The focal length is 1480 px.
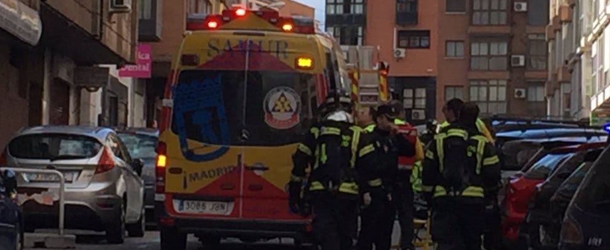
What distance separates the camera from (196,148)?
15.5m

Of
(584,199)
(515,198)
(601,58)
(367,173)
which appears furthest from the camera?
(601,58)

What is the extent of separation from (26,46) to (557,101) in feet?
154

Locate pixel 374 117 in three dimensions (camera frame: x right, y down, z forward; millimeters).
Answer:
(634, -71, 13556)

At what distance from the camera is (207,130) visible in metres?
15.6

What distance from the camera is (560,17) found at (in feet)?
221

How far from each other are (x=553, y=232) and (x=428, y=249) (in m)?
8.46

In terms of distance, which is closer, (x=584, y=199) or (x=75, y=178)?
(x=584, y=199)

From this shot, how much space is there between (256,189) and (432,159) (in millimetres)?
4172

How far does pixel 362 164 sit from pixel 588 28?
4584 cm

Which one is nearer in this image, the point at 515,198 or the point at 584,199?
the point at 584,199

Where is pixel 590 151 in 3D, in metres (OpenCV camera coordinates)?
(1.93, 0.18, 10.05)

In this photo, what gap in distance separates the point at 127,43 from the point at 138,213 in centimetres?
1477

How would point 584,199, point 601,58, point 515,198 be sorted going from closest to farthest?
point 584,199
point 515,198
point 601,58

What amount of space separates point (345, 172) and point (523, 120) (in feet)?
53.1

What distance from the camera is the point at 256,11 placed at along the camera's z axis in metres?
16.0

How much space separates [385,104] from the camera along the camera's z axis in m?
13.9

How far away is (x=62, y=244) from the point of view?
1690cm

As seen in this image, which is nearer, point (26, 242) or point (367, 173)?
point (367, 173)

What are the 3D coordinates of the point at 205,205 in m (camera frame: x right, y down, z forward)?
(-1.05, 0.85, 15.59)

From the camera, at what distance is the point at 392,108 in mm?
13885

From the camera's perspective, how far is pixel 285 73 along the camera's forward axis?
1558 centimetres

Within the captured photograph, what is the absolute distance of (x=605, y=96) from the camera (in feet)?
165
